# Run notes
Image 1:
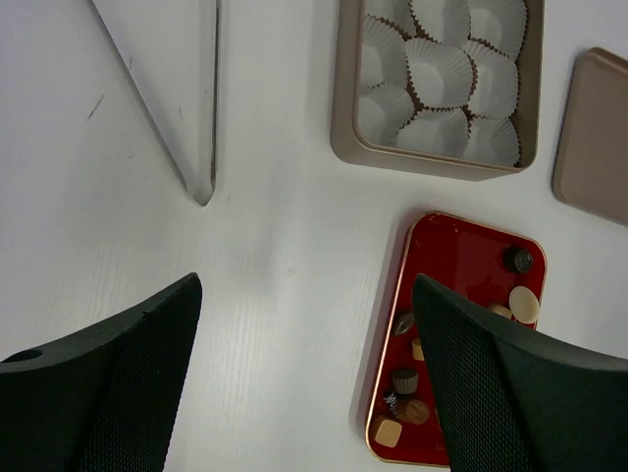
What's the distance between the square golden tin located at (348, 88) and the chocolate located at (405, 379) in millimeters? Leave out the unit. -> 265
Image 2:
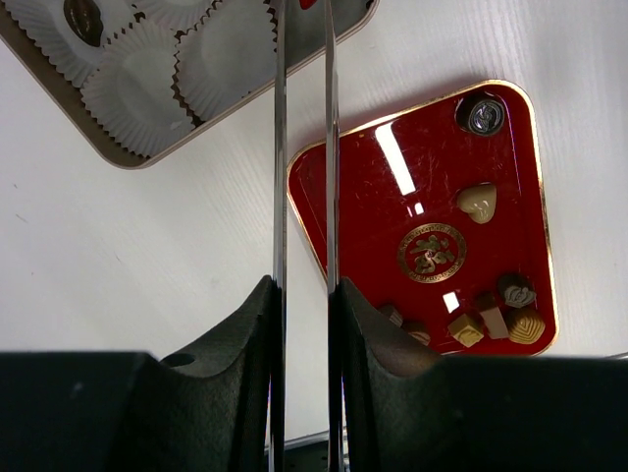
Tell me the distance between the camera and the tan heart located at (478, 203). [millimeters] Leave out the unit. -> 276
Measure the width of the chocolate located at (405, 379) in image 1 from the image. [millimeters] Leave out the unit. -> 25
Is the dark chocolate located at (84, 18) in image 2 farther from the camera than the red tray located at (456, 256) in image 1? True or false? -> false
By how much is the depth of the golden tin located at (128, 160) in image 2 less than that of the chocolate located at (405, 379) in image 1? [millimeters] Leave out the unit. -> 124
